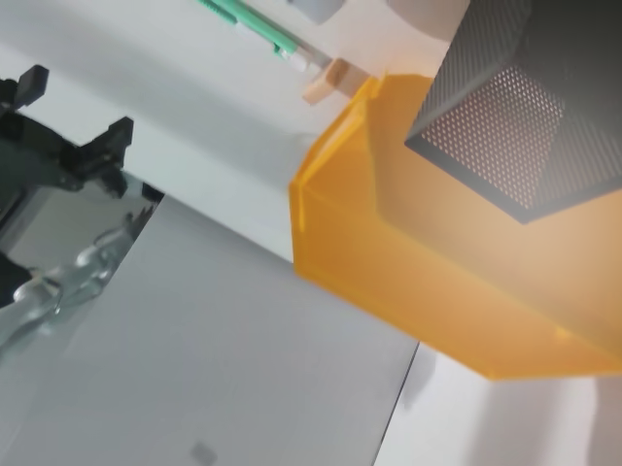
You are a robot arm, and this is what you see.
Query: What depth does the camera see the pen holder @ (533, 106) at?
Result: 296 mm
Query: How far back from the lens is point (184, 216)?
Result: 778 mm
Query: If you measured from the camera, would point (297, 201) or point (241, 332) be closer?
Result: Point (297, 201)
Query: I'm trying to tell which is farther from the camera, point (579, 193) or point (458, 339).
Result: Point (458, 339)
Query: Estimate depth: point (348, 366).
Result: 769 mm
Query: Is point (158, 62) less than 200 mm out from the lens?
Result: No
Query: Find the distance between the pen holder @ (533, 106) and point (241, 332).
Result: 529 mm
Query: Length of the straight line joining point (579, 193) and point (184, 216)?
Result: 600 mm
